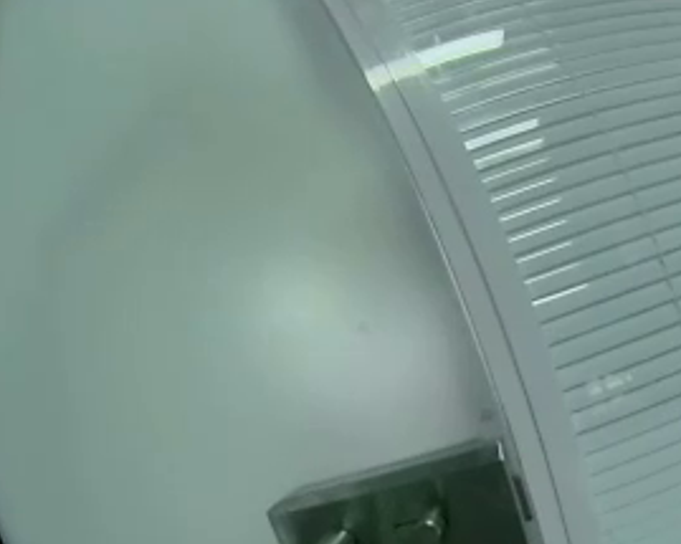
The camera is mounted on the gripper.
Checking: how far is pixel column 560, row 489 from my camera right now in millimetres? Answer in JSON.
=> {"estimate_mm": 268}
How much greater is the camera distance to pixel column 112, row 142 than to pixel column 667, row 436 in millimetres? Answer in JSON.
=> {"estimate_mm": 227}
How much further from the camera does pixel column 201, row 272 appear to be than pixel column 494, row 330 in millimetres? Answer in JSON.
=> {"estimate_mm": 106}
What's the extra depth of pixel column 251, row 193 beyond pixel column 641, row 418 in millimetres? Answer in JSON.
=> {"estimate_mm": 149}
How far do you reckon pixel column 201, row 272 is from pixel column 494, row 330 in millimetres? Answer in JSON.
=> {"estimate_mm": 310}
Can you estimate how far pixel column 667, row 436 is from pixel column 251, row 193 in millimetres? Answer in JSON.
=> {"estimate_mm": 486}
